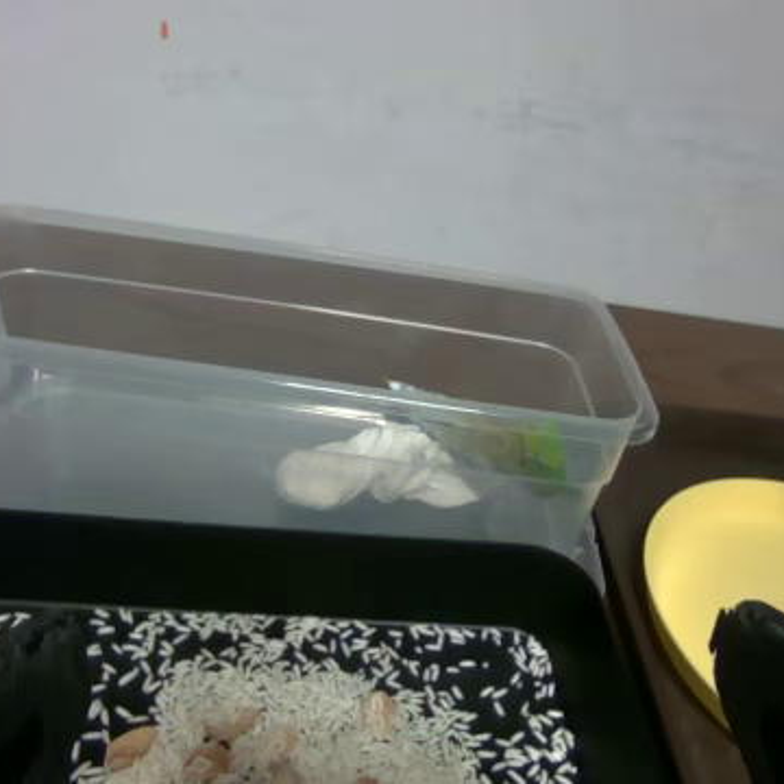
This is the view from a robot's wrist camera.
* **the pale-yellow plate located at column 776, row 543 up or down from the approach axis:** down
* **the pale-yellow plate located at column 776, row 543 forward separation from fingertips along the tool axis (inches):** 8.7
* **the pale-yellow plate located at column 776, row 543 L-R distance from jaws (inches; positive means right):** 7.7
